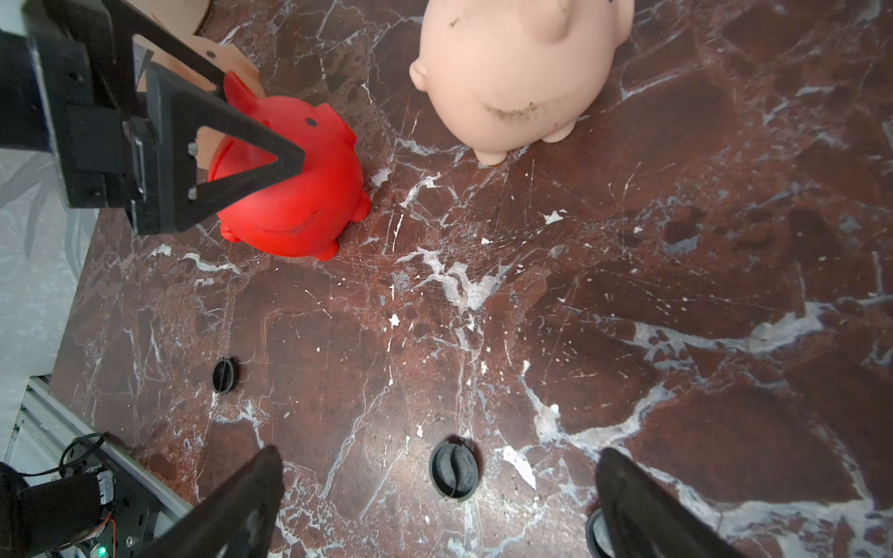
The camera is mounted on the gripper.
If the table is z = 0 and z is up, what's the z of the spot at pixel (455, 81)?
8.2 centimeters

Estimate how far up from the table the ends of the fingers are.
13.2 centimeters

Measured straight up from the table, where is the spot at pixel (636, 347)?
0.0 centimeters

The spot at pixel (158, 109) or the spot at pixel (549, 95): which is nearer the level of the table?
the spot at pixel (549, 95)

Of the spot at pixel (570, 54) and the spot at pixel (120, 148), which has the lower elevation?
the spot at pixel (570, 54)

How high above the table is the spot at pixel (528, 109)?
6.1 centimeters

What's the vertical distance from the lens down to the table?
22.7 centimeters

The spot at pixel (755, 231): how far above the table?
0.0 centimeters

